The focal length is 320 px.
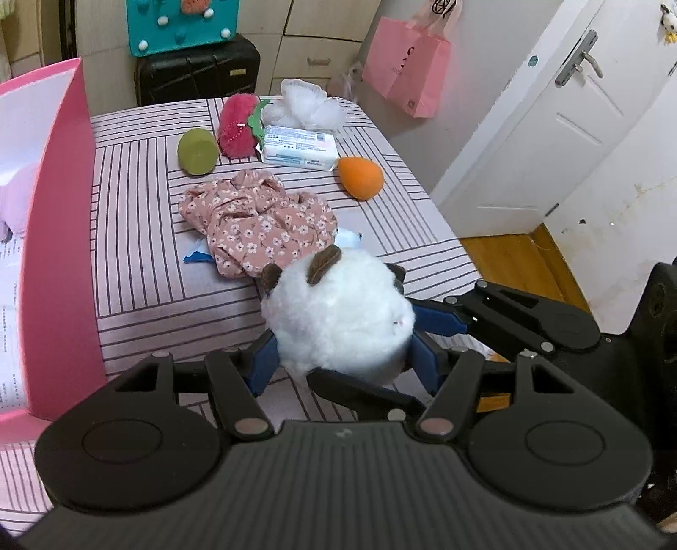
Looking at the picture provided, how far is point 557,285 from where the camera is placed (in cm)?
144.6

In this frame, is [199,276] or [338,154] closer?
[199,276]

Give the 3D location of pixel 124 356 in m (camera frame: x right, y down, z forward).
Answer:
(-0.147, 0.064, 0.170)

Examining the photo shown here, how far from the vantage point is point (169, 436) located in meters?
0.05

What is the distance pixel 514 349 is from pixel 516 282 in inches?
55.04

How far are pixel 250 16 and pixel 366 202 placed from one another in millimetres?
902

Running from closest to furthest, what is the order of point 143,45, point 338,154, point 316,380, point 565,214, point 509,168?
point 316,380 < point 338,154 < point 143,45 < point 509,168 < point 565,214

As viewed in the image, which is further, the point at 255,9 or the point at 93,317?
the point at 255,9

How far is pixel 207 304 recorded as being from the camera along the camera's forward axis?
0.21m

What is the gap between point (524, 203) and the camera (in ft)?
4.06

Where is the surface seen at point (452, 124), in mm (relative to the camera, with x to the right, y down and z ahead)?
(322, -397, 818)

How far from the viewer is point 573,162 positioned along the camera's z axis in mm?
1035

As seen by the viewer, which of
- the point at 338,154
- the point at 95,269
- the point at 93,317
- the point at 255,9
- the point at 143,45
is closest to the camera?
the point at 93,317

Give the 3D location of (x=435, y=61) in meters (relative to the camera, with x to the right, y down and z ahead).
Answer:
(0.260, -0.555, 0.721)

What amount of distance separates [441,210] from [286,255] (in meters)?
0.99

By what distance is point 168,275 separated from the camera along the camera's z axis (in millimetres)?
213

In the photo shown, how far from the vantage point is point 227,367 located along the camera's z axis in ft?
0.30

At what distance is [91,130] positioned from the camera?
220mm

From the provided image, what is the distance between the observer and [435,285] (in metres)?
0.29

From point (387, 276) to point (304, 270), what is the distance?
39 millimetres

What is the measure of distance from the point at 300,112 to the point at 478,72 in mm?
658

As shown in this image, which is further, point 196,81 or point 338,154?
point 196,81

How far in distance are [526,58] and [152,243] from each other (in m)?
0.83
